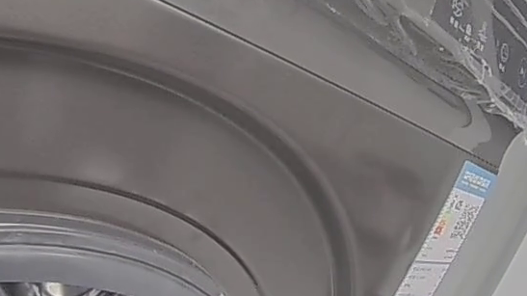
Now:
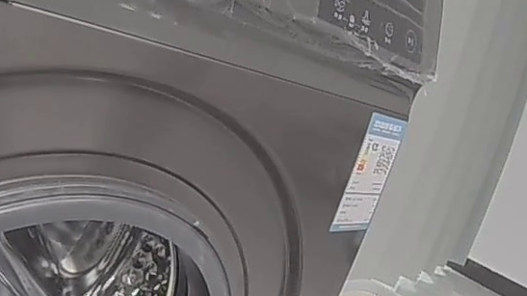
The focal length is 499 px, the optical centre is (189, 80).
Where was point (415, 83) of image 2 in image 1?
[517, 127]
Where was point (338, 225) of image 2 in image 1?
out of view
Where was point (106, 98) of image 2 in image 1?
[106, 98]
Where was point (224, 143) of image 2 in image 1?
[276, 185]
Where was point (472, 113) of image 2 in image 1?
[510, 162]
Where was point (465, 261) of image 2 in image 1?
out of view
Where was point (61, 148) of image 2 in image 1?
[24, 169]
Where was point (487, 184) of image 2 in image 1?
[513, 239]
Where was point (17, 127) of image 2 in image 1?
out of view
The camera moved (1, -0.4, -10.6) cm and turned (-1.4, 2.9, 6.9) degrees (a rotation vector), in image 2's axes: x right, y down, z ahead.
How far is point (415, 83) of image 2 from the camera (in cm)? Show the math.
In image 1: (517, 127)
Lens distortion: too large to triangulate
Estimated depth ≈ 43.1 cm
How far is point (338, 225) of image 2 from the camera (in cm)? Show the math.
In image 1: out of view, so can't triangulate
Estimated depth ≈ 42.5 cm
